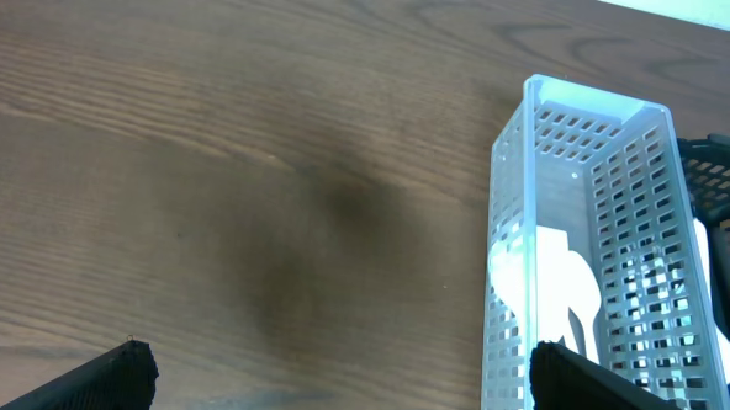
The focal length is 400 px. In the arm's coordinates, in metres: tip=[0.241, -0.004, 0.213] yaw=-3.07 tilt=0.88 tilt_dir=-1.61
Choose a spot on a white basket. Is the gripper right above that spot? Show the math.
White basket: pixel (586, 164)
Spot straight below the gripper: (293, 387)
Error right in the picture ≈ 0.282 m
Error up in the picture ≈ 0.212 m
Picture right, in the arm's axes = (cos(yaw), sin(yaw)) = (cos(-3.07), sin(-3.07)) = (-0.997, -0.072)
Picture up, in the arm's axes = (-sin(yaw), cos(yaw)) = (0.072, -0.997)
Move = error right × picture right + error up × picture up = 0.282 × (-0.997, -0.072) + 0.212 × (0.072, -0.997) = (-0.266, -0.232) m
New position = tip + move = (0.241, -0.004) + (-0.266, -0.232) = (-0.025, -0.236) m
Length of the move = √((-0.266)² + (-0.232)²) = 0.353 m
Lined up (within 0.02 m)? 0.353 ≥ 0.02, so no
